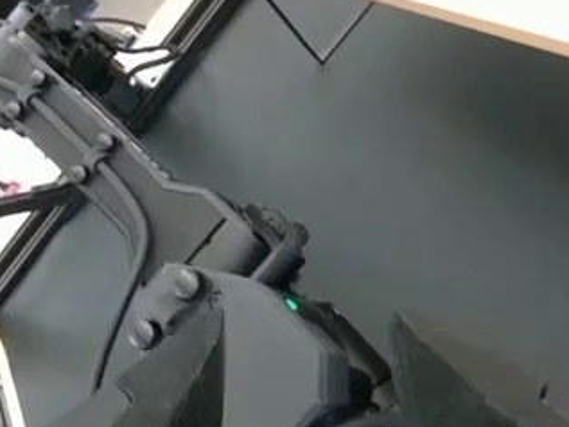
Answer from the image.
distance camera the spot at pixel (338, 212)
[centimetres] Approximately 48.3cm.
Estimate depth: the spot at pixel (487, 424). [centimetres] Roughly 7.0cm from the viewpoint.
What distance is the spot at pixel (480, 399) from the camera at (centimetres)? Roughly 7.2cm.
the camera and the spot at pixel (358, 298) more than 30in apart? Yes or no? No
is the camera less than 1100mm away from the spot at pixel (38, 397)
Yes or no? Yes
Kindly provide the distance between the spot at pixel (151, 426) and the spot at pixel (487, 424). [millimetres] approx 40mm
